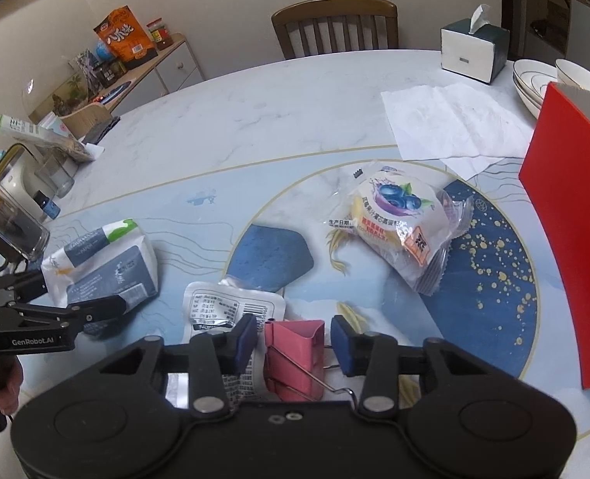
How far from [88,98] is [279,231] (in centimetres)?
96.7

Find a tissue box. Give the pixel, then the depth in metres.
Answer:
(472, 48), 0.288 metres

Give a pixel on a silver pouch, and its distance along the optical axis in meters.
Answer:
(224,303), 0.178 meters

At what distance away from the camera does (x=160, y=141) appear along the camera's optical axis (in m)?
0.402

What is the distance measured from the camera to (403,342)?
0.167 meters

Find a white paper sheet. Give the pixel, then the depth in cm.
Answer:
(448,122), 27.1 cm

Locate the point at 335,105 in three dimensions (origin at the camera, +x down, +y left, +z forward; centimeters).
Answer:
(-17.2, -5.1, 33.8)

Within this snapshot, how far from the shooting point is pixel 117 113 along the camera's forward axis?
0.594 meters

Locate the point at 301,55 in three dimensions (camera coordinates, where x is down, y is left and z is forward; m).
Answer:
(-0.732, -0.027, 0.976)

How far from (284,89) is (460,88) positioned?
0.257 m

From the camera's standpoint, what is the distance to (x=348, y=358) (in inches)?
3.67

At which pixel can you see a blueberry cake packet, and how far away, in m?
[398,222], 0.166 m

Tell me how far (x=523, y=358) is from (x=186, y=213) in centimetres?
32.3

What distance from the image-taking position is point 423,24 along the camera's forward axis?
80.4 centimetres

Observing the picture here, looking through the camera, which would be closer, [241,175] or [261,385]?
[261,385]

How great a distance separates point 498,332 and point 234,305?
0.179 metres

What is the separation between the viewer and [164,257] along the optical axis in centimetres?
25.7

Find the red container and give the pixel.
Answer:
[565,222]

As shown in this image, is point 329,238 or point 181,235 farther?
point 181,235

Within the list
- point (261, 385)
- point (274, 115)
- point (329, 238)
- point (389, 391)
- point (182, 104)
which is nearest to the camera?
point (389, 391)

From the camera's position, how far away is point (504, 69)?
33.7 cm

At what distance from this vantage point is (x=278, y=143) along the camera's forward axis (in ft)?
1.029

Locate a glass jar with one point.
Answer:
[14, 230]
